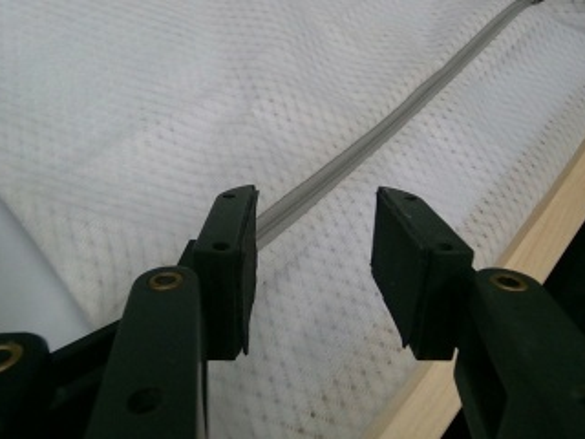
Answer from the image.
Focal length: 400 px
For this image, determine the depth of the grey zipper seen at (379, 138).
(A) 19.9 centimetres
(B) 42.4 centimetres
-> (A) 19.9 centimetres
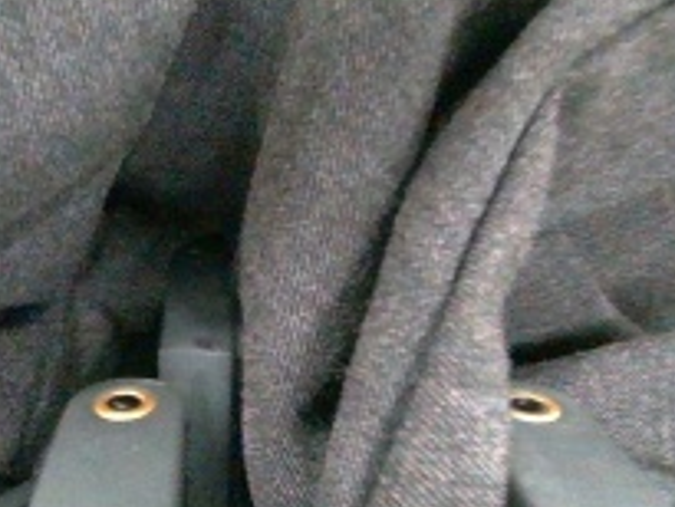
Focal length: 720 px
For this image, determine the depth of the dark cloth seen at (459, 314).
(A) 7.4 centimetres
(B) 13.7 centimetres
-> (A) 7.4 centimetres
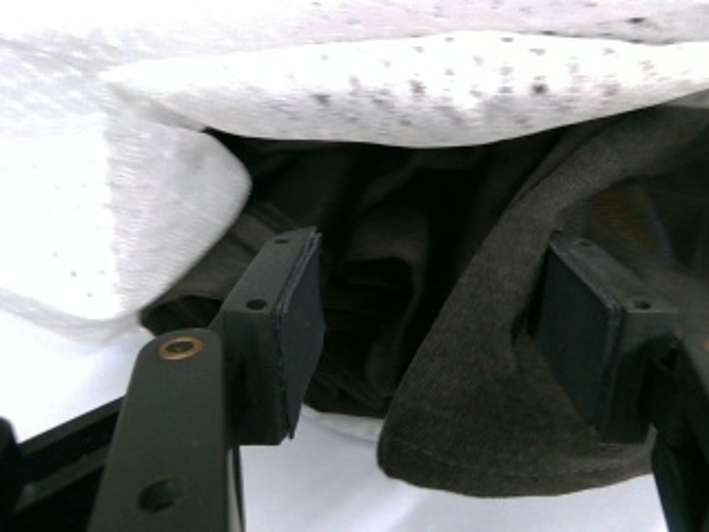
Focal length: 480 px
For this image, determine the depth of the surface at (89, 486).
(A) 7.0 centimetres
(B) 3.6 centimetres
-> (A) 7.0 centimetres
